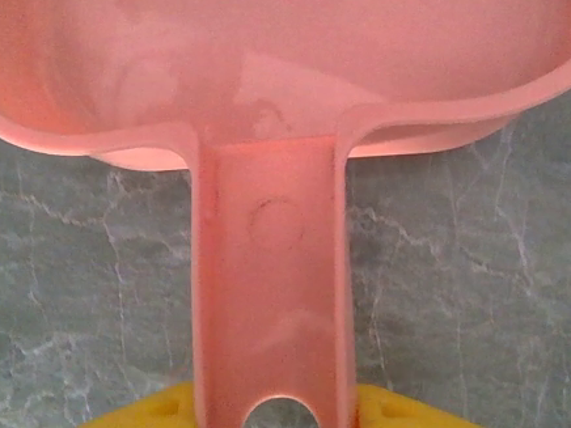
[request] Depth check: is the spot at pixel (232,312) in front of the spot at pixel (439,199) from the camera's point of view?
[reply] Yes.
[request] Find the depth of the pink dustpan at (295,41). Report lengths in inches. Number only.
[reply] 4.9
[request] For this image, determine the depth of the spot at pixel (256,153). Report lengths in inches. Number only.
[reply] 3.7
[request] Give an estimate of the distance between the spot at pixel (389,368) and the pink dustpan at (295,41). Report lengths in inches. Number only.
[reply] 3.3
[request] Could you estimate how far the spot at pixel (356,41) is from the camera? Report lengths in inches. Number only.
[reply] 4.9
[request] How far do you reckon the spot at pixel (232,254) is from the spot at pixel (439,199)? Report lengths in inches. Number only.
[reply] 2.3
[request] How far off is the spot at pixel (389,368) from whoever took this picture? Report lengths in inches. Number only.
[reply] 4.8
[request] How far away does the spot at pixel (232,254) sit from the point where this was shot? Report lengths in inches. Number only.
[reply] 3.6
